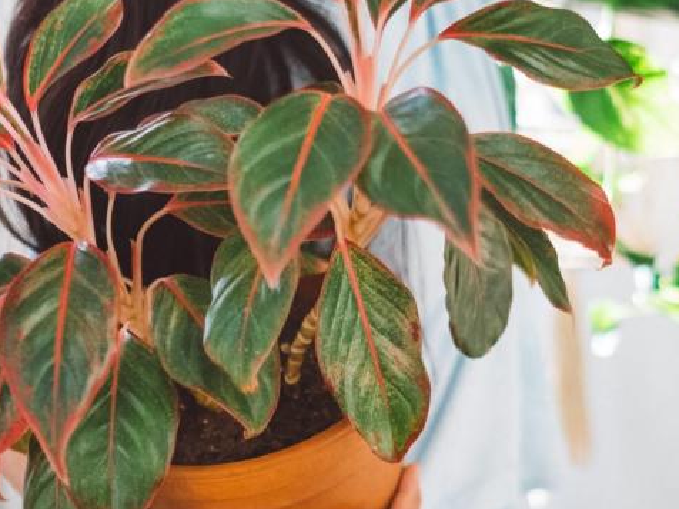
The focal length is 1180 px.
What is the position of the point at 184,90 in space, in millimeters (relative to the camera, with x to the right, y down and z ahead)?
(-114, -122, 884)

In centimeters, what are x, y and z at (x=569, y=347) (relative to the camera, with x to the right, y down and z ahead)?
(36, 14, 181)

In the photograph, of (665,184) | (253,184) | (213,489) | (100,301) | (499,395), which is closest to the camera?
(253,184)

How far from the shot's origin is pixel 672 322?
172 cm

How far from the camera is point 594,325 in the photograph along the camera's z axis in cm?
143

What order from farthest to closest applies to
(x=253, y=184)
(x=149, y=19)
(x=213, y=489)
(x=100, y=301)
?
1. (x=149, y=19)
2. (x=213, y=489)
3. (x=100, y=301)
4. (x=253, y=184)

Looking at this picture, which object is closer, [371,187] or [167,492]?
[371,187]

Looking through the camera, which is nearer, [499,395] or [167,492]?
[167,492]

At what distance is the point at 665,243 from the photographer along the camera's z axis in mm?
1755

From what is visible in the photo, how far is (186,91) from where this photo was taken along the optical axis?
886mm

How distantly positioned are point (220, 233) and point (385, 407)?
135 mm

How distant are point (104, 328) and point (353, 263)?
13cm

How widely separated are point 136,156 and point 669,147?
0.79m

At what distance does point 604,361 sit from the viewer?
1.97m

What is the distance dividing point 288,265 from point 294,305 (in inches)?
6.1

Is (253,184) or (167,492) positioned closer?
(253,184)

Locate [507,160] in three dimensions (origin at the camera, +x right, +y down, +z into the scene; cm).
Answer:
(8, -5, 59)

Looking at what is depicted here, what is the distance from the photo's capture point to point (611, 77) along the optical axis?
571mm

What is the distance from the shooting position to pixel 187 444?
69 cm

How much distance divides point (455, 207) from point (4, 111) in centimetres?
28

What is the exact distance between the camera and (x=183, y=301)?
614 mm

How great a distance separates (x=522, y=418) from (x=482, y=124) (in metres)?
0.31

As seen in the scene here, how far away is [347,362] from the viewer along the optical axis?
1.93ft
